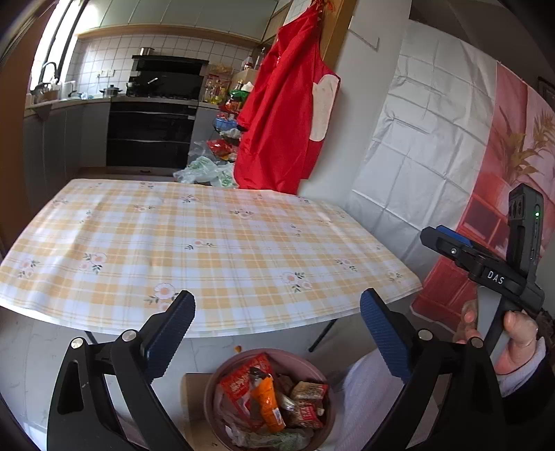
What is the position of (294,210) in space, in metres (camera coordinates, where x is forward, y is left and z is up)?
(0.799, -0.068, 0.074)

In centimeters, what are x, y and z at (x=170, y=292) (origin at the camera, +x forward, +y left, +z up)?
(33.7, 18.8, -11.1)

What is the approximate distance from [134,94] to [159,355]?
2.404m

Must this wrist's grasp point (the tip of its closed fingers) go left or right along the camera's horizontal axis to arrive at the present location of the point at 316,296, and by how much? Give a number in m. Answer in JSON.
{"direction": "right", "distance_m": 0.087}

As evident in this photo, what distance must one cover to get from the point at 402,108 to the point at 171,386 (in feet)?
4.923

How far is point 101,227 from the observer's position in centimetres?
39.8

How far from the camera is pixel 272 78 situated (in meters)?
0.647

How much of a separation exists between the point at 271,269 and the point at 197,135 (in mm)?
1839

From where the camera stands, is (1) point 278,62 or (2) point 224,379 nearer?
(2) point 224,379

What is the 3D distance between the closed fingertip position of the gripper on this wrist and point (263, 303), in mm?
279

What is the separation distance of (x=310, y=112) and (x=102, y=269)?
2.658ft

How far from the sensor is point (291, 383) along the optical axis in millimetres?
398

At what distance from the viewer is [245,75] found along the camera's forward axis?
1.455 metres

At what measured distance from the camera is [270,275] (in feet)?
1.507

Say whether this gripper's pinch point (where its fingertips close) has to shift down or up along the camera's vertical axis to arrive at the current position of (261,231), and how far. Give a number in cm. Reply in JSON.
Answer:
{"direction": "up", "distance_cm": 3.2}

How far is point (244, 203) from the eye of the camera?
73.4 cm

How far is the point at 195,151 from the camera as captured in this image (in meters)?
1.543

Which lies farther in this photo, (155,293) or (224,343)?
(224,343)

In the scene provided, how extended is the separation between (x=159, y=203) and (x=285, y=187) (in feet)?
1.693

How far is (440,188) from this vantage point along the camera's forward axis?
2.473 feet

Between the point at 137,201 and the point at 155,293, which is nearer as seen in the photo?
the point at 155,293

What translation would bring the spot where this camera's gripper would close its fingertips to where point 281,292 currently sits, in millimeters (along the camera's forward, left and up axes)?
(294, -11, -92)

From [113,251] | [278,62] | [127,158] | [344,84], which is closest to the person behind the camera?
[113,251]

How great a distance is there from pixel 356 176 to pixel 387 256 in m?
0.478

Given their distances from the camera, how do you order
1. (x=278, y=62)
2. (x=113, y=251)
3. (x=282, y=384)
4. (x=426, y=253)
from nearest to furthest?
(x=113, y=251)
(x=282, y=384)
(x=278, y=62)
(x=426, y=253)

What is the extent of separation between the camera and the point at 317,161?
0.886 metres

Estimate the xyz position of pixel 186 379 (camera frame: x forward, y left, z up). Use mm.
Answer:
(485, 270, -446)
